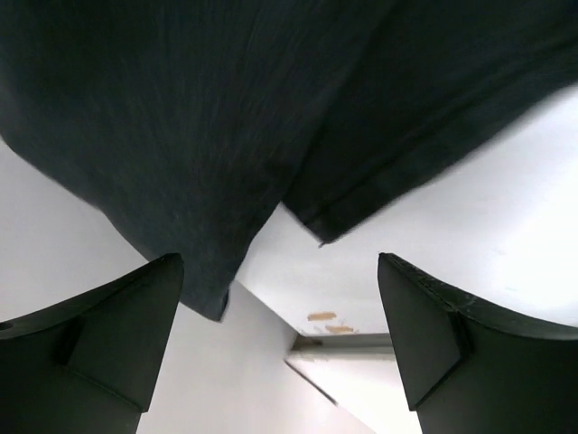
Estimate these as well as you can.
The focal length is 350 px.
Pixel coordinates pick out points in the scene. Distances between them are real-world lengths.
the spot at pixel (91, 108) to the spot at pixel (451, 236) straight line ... 18.1cm
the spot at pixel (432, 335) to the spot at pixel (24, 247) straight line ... 26.3cm
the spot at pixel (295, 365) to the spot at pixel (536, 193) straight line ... 28.3cm
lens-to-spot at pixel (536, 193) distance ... 12.8cm
